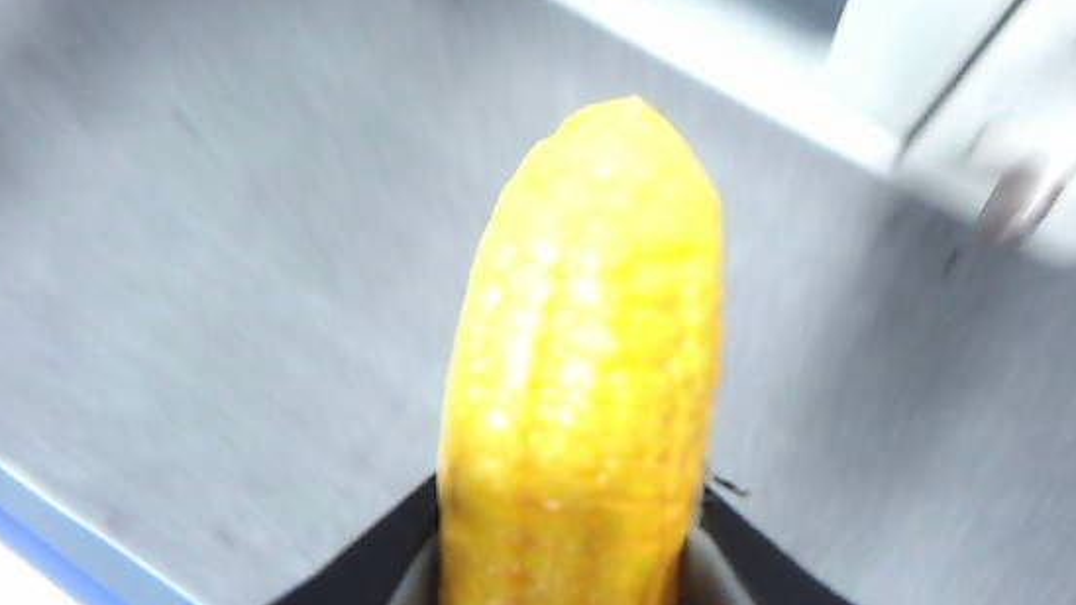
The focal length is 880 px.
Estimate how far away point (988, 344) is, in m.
0.32
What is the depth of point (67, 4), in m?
0.37
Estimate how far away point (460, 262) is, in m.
0.34
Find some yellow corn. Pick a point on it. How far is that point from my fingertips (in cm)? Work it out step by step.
Where the fingertips would meet: pixel (562, 494), depth ~ 13.4 cm
Yellow corn: pixel (584, 356), depth ~ 9.6 cm
Forward = object depth - fingertip depth = 9.6 - 13.4 = -3.8 cm
Right of the fingertips ~ 0.2 cm
Down from the fingertips ~ -2.2 cm
Straight-line distance = sqrt(forward**2 + right**2 + down**2) = sqrt((-3.8)**2 + 0.2**2 + (-2.2)**2) = 4.4 cm
